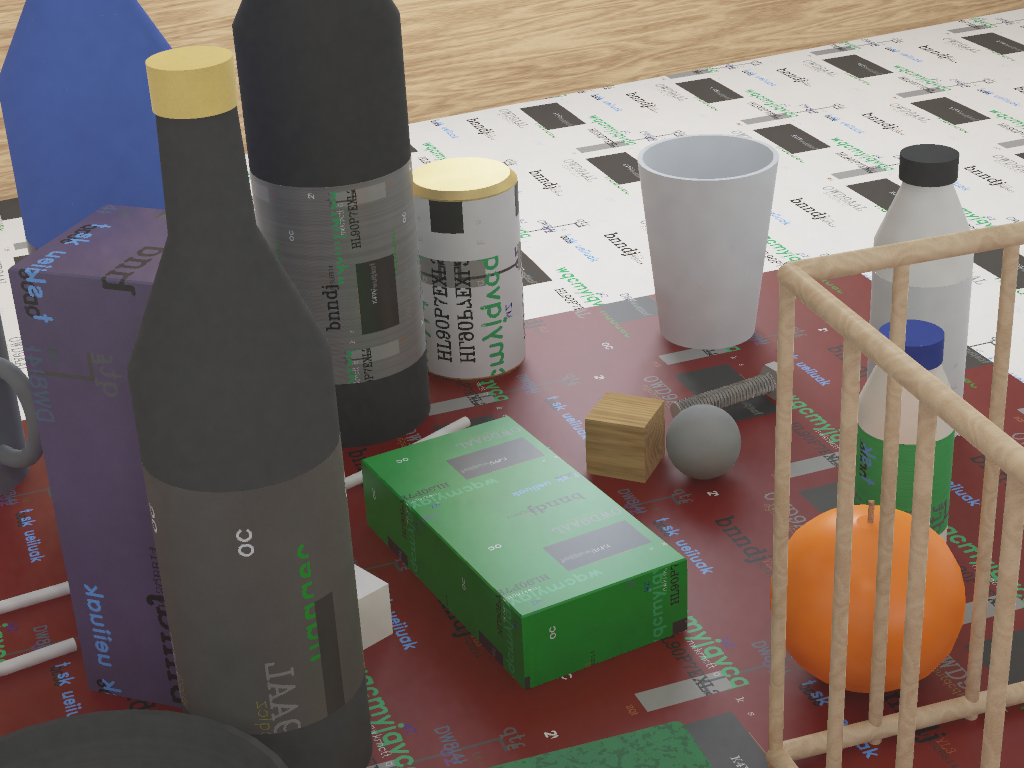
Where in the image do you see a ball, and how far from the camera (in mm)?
(703, 441), 894 mm

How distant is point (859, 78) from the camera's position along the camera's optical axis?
360.5 centimetres

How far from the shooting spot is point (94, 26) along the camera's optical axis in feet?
2.616

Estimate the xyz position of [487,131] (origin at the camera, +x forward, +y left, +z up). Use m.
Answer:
(3.410, 0.048, 0.499)

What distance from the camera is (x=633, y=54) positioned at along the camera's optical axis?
143.14 inches

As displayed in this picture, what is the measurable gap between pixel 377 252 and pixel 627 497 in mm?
187

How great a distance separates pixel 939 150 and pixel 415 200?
294mm

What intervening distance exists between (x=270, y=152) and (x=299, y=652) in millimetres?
328

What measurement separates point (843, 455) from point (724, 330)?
0.472m

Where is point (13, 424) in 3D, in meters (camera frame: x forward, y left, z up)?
(0.940, 0.272, -0.022)

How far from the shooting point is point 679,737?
2.234ft

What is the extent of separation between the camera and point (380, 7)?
885mm

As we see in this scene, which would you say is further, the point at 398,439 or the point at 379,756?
the point at 398,439

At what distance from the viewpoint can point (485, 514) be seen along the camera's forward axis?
82.0 centimetres

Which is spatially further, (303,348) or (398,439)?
(398,439)

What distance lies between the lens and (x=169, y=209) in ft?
2.000

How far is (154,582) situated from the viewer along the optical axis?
732 millimetres

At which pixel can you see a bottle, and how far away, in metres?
(243, 449), 0.621 metres

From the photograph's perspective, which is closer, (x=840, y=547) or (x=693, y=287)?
(x=840, y=547)
